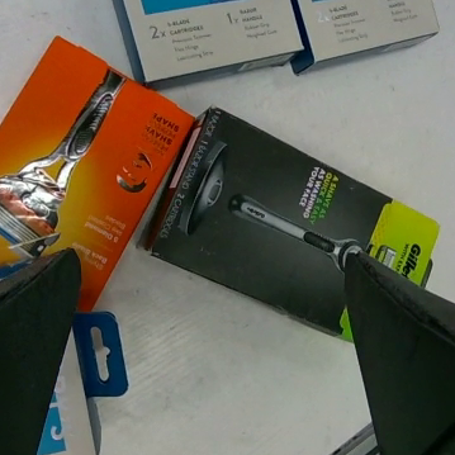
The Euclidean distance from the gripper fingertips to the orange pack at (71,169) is 18.0 cm.
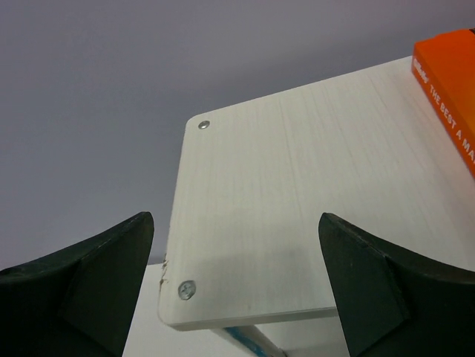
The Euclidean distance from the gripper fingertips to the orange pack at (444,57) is 19.1 cm.
